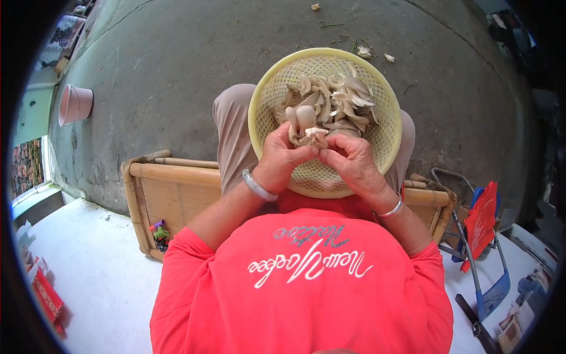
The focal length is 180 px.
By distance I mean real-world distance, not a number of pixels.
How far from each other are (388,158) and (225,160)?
32.5cm

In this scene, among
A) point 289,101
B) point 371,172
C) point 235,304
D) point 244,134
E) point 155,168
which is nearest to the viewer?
point 235,304

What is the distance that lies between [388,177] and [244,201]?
0.959ft

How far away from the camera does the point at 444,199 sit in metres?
0.527

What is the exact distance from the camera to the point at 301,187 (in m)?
0.337

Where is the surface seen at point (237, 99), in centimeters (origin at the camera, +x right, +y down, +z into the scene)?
(-10.1, -15.5, 31.5)

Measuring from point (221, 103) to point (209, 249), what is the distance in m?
0.279

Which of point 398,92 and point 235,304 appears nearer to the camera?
point 235,304

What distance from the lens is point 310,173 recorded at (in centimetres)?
39.6

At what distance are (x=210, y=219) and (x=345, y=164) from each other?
22.2 centimetres

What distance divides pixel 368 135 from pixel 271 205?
26.8cm

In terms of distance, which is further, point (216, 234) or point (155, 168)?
point (155, 168)

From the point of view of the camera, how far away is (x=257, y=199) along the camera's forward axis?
0.279 meters

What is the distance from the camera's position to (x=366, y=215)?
334 mm

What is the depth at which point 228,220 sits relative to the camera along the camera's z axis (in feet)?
0.890

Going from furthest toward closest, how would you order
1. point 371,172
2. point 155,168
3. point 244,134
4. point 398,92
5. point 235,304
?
point 398,92 → point 155,168 → point 244,134 → point 371,172 → point 235,304

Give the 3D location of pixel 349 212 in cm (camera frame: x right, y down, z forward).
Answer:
(11.2, 6.1, 32.8)

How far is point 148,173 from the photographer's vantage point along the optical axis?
0.491 metres

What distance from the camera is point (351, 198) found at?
338 mm

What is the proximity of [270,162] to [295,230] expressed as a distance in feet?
0.345

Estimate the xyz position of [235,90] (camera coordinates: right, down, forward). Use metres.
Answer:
(-0.110, -0.181, 0.320)

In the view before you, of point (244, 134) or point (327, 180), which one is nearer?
point (244, 134)

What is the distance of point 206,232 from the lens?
266mm
